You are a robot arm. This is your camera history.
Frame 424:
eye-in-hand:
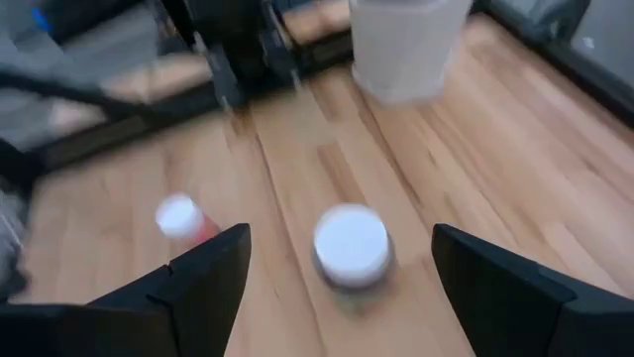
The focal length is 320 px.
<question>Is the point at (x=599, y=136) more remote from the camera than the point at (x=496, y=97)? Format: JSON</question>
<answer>{"value": false}</answer>
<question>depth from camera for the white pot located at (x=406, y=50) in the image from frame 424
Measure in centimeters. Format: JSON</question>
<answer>{"value_cm": 34.8}</answer>
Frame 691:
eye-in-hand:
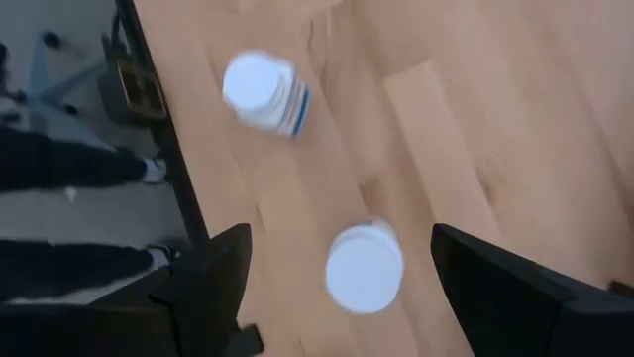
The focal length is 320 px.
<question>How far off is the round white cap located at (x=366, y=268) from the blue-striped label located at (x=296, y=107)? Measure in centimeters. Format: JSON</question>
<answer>{"value_cm": 13.9}</answer>
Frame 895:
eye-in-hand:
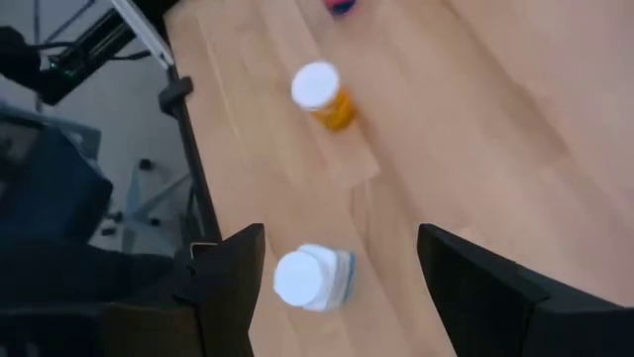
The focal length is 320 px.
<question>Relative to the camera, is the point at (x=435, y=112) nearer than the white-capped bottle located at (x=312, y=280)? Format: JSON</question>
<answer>{"value": false}</answer>
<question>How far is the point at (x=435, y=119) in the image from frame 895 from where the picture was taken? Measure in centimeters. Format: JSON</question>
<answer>{"value_cm": 30.2}</answer>
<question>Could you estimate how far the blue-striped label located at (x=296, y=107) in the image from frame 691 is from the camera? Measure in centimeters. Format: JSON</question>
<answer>{"value_cm": 25.7}</answer>
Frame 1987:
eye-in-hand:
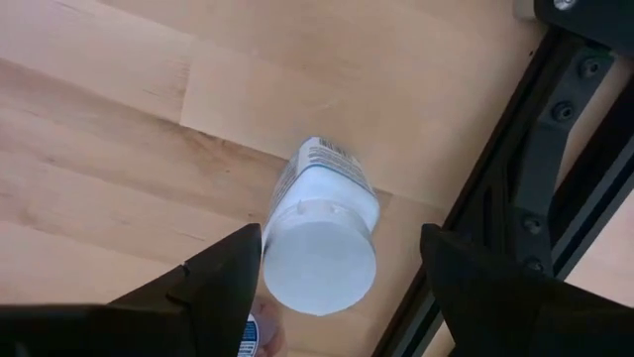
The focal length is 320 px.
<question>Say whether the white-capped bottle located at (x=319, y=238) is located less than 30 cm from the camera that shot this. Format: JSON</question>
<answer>{"value": true}</answer>
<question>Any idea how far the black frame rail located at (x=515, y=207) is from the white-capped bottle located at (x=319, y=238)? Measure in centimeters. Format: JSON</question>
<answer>{"value_cm": 9.9}</answer>
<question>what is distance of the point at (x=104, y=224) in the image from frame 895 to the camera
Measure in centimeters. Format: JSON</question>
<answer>{"value_cm": 165.8}</answer>
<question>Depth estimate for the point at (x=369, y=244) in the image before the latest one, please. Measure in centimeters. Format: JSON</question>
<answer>{"value_cm": 30.2}</answer>
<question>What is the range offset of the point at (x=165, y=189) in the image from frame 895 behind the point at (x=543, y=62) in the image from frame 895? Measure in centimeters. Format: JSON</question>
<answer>{"value_cm": 123.3}</answer>
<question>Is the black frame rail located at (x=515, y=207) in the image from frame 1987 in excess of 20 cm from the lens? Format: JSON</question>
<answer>{"value": false}</answer>
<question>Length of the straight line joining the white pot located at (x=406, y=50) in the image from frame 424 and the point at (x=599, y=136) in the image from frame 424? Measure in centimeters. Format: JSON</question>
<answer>{"value_cm": 23.3}</answer>
